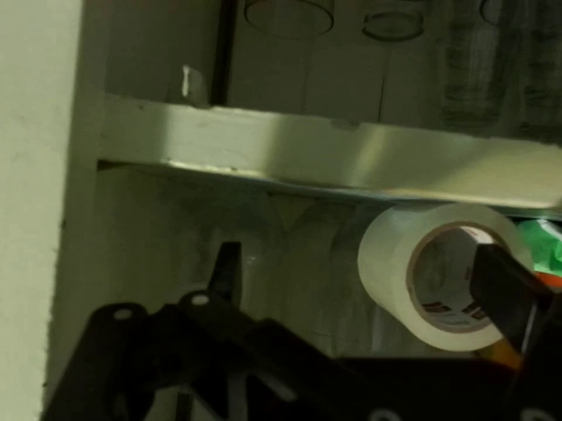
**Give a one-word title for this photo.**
Cupboard

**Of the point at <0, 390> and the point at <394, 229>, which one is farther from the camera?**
The point at <394, 229>

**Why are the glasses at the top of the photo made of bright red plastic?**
They aren't red; the glasses at the top are clear and see-through.

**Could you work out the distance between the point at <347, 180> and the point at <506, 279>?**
59 mm

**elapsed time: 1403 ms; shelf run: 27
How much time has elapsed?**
1403 ms

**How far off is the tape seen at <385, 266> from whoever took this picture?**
180 mm

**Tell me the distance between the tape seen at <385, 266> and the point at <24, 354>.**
132 mm

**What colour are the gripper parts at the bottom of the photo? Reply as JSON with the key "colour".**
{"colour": "black"}

